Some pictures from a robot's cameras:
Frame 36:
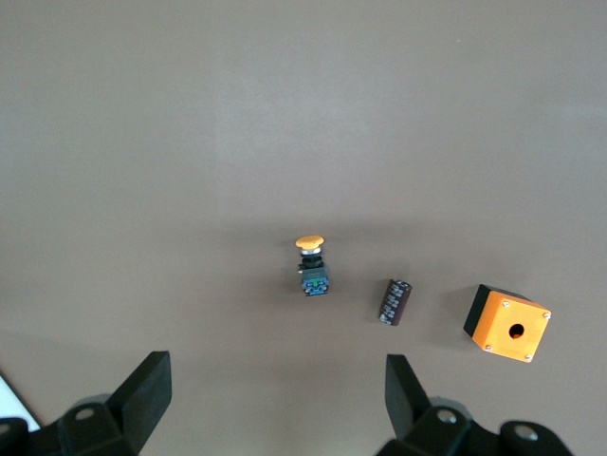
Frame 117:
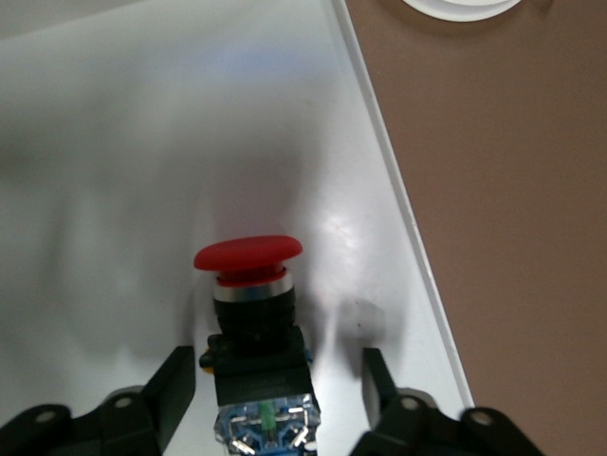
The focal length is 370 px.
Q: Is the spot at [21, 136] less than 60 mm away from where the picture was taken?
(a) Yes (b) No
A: (b) No
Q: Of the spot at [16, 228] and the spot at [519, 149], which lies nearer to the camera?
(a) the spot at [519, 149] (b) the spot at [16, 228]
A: (b) the spot at [16, 228]
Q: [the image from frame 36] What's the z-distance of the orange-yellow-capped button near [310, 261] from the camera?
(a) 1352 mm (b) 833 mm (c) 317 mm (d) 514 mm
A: (d) 514 mm
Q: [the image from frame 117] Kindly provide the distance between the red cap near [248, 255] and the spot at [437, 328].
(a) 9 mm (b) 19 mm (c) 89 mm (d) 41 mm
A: (c) 89 mm
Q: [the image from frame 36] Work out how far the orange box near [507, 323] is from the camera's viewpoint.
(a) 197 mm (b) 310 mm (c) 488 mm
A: (c) 488 mm
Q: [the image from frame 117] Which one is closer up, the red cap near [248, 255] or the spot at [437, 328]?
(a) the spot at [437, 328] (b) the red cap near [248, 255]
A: (b) the red cap near [248, 255]
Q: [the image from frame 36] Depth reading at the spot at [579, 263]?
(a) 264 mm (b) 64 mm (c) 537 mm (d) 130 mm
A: (c) 537 mm
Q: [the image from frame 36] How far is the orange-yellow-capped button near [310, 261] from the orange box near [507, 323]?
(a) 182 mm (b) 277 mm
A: (b) 277 mm
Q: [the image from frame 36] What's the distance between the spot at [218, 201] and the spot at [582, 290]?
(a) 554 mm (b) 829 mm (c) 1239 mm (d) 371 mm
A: (a) 554 mm
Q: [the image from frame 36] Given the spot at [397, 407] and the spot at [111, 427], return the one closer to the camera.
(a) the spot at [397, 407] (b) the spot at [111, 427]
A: (b) the spot at [111, 427]
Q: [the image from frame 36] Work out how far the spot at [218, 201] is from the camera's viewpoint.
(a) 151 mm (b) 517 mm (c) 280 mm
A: (b) 517 mm
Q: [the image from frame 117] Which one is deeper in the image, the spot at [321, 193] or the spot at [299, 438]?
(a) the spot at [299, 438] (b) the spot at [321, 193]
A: (b) the spot at [321, 193]
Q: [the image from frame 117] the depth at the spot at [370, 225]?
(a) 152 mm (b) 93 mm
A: (a) 152 mm
